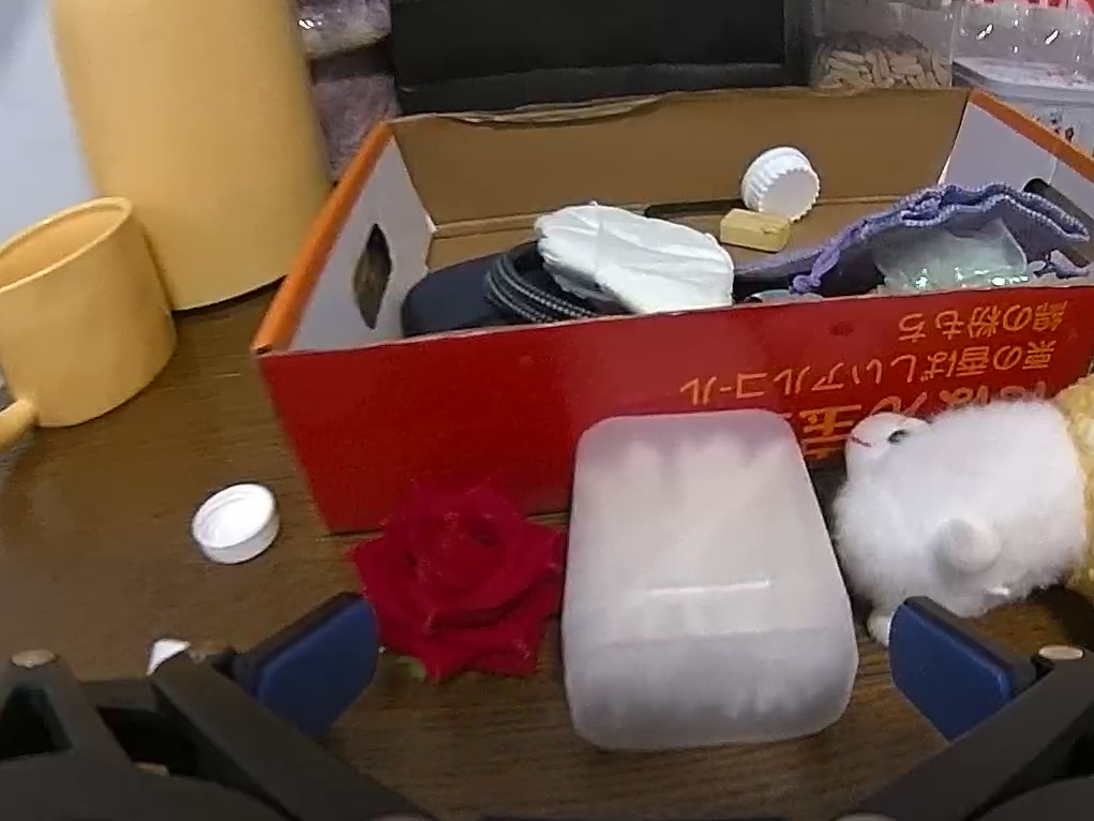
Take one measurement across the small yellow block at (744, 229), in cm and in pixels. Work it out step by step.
Physical size ≈ 3.6 cm
Endpoints: (719, 224), (790, 239)
Size in pixels = √((790 - 719)² + (239 - 224)²) = 73 px
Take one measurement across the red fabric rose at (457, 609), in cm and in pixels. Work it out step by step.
Physical size ≈ 4.8 cm
Endpoints: (455, 490), (459, 675)
Size in pixels = √((459 - 455)² + (675 - 490)²) = 185 px
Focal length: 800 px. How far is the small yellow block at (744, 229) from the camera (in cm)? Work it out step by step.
Depth = focal length · physical size / size in pixels = 800 · 3.6 / 73 = 39.5 cm
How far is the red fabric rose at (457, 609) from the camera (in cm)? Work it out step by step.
Depth = focal length · physical size / size in pixels = 800 · 4.8 / 185 = 20.8 cm
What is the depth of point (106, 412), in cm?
30.8
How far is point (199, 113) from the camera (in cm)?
32.7
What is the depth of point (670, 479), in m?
0.201
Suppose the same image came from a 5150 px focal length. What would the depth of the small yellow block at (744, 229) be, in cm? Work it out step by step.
Depth = focal length · physical size / size in pixels = 5150 · 3.6 / 73 = 254.0 cm
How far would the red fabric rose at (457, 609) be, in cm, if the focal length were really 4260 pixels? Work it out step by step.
Depth = focal length · physical size / size in pixels = 4260 · 4.8 / 185 = 110.5 cm
